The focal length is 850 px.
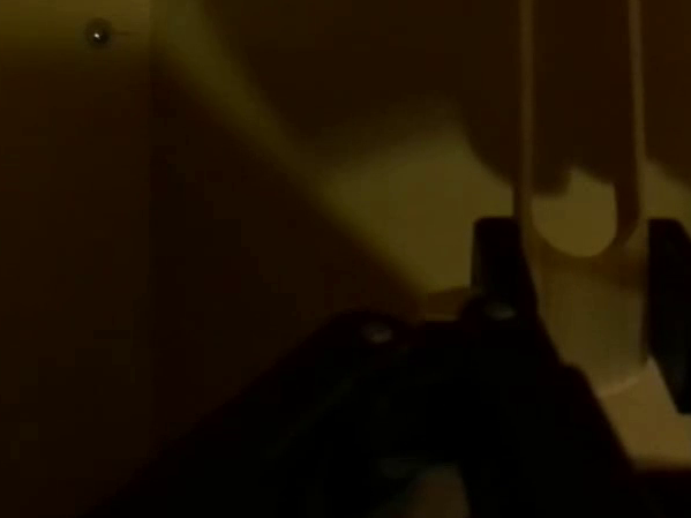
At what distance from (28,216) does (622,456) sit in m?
0.31

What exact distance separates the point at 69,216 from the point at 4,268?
32 mm

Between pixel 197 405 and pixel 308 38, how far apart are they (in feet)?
0.60

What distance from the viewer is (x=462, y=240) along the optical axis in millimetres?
252

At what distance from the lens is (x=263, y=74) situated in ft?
1.03

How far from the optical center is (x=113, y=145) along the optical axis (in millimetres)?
370

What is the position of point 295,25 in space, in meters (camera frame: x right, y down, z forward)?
(-0.017, -0.082, 0.295)

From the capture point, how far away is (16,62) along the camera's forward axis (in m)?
0.33

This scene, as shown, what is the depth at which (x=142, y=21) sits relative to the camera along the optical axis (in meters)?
0.36

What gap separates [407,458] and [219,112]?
24.0cm

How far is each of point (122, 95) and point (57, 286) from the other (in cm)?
8.5

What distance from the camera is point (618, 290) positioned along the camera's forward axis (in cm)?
15.6

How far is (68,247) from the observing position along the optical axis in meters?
0.37

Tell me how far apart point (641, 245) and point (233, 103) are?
208mm

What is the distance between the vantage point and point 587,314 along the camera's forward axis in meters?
0.16

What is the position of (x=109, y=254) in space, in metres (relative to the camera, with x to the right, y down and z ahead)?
(-0.102, -0.003, 0.382)

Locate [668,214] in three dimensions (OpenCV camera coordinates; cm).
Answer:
(7.8, -1.1, 19.8)

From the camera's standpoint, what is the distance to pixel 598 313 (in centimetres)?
15.6
